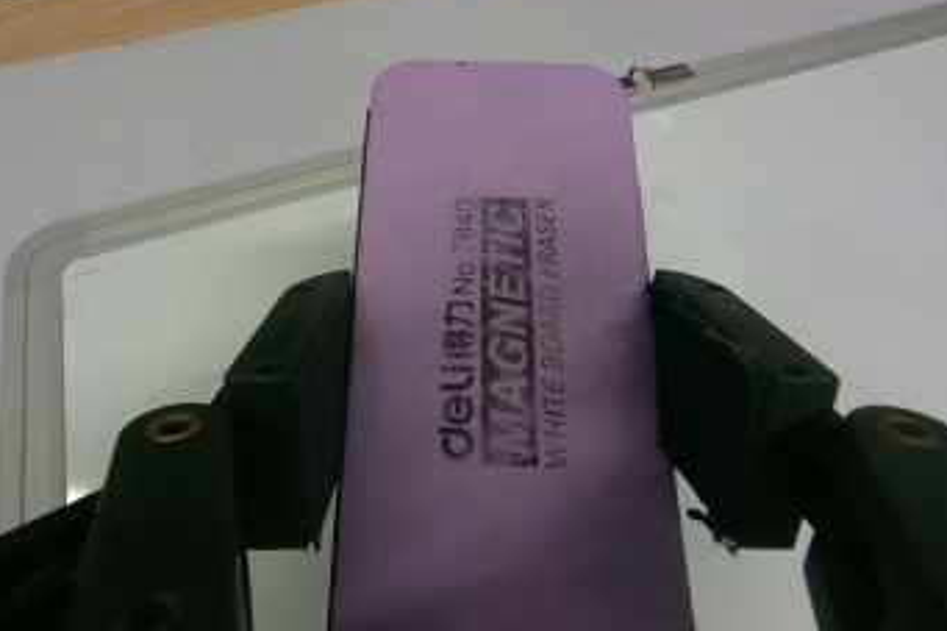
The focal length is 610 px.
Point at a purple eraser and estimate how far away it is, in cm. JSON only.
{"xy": [512, 529], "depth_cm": 7.8}
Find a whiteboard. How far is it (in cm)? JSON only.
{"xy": [840, 193], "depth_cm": 21.3}
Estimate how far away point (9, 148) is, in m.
0.242
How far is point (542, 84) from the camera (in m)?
0.106
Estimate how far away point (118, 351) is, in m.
0.186
